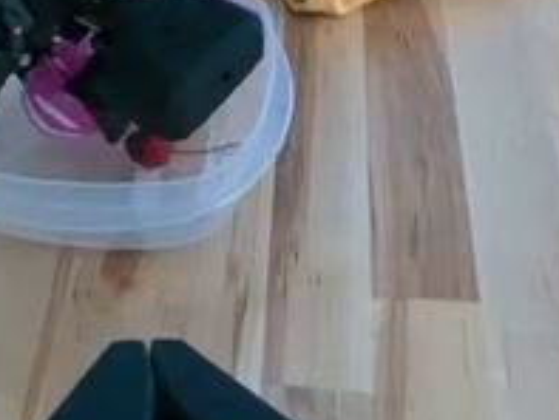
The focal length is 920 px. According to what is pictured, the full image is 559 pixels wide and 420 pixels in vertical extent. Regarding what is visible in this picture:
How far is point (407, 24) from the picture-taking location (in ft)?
1.846

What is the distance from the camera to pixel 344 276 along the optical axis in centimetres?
42.7

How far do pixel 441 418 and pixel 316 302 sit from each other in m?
0.071

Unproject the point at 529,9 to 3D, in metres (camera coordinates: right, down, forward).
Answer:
(0.138, -0.115, 0.578)

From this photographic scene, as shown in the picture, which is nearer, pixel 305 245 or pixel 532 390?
pixel 532 390

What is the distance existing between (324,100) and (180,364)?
0.423m

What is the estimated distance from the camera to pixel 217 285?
0.419m

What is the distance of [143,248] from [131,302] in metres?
0.032

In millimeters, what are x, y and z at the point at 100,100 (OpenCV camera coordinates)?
(-70, -43, 356)

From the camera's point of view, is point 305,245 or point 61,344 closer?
point 61,344

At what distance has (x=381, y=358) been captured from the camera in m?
0.397

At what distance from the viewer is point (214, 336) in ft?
1.307

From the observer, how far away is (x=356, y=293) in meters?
0.420

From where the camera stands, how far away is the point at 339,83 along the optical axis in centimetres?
52.2

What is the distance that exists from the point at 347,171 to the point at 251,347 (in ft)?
0.387

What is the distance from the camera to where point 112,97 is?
13.94 inches

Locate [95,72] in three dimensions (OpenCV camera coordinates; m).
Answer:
(-0.072, -0.054, 0.355)

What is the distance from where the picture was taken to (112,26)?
35.5 cm

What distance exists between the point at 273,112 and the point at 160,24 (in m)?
0.108

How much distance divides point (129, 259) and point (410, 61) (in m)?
0.207
